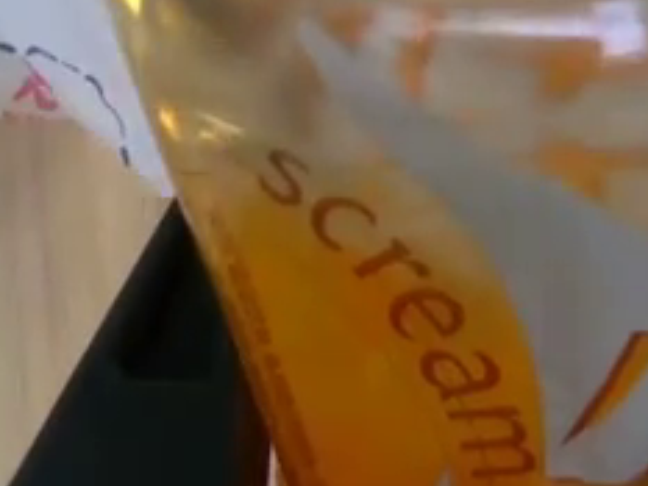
How far is the spot at (535, 462) from where the picture was taken? 84mm
How far from the camera would you say the spot at (290, 159) is? 69mm
Measure the straight-line distance from the spot at (535, 462) to the spot at (73, 440). 40mm
